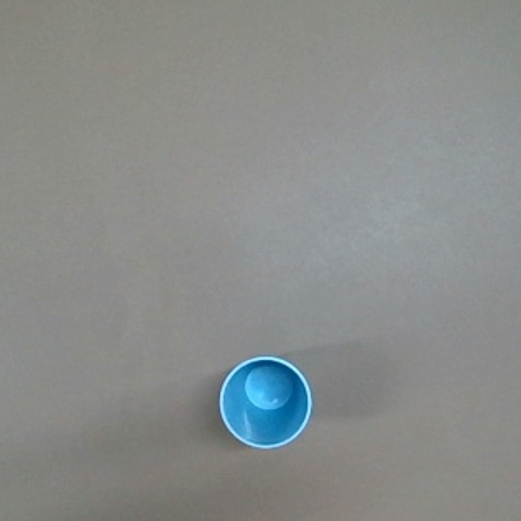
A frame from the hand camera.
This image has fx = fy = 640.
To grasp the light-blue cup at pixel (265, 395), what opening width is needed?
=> About 88 millimeters.
